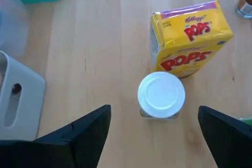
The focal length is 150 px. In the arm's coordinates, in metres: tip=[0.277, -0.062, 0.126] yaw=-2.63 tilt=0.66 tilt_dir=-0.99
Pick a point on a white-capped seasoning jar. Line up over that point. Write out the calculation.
White-capped seasoning jar: pixel (161, 94)
Going straight down, the gripper lands at: (152, 116)
Offset right in the picture ≈ 0.009 m
Offset up in the picture ≈ 0.020 m
Picture right, in the arm's axes = (cos(yaw), sin(yaw)) = (cos(-2.63), sin(-2.63)) = (-0.872, -0.490)
Picture up, in the arm's axes = (-sin(yaw), cos(yaw)) = (0.490, -0.872)
Move = offset right × picture right + offset up × picture up = 0.009 × (-0.872, -0.490) + 0.020 × (0.490, -0.872) = (0.002, -0.022) m
Target = tip + move = (0.277, -0.062) + (0.002, -0.022) = (0.279, -0.084) m
Distance to move = √(0.002² + (-0.022)²) = 0.022 m
Lined up already (within 0.02 m)? 0.022 ≥ 0.02, so no
